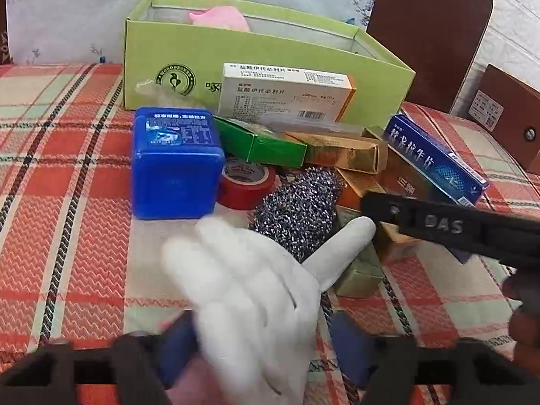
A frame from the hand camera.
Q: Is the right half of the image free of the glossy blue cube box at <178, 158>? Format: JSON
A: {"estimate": "yes"}
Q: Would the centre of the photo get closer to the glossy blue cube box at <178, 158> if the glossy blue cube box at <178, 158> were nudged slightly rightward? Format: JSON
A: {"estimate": "yes"}
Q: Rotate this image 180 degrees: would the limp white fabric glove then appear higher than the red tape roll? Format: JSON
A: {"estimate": "yes"}
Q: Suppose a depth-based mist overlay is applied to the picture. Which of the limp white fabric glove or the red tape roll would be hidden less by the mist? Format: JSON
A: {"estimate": "the limp white fabric glove"}
